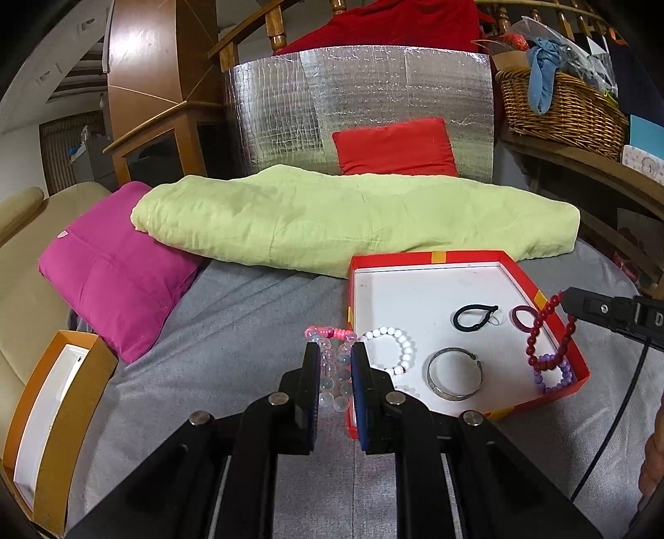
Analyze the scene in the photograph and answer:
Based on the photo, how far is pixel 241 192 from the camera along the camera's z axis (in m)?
0.428

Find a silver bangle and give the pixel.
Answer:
(454,373)

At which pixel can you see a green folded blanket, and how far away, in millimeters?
(352, 216), 385 millimeters

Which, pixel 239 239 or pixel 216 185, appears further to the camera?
pixel 216 185

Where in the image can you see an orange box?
(54, 419)

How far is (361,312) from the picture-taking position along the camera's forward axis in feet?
1.086

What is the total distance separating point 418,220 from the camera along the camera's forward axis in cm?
38.7

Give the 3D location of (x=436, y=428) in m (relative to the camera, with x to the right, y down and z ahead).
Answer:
(0.035, 0.048, 0.070)

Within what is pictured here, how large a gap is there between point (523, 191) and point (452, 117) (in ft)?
1.712

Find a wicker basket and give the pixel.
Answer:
(560, 104)

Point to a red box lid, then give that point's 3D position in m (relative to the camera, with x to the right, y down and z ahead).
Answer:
[431,258], at (0.159, -0.041, 0.383)

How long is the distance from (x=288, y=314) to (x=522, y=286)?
0.354 meters

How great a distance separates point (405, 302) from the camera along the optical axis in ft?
1.094

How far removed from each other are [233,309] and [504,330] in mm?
382

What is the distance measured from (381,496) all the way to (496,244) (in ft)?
1.348

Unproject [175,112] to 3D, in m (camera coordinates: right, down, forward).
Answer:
(-0.503, -0.558, 0.565)

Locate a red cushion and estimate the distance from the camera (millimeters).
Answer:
(394, 147), 757 millimeters

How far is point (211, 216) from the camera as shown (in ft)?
1.172

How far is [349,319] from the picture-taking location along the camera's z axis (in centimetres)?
28.6

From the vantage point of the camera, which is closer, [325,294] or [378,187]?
[325,294]

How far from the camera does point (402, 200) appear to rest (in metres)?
0.410

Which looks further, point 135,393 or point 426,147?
point 426,147

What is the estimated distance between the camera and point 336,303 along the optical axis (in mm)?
362
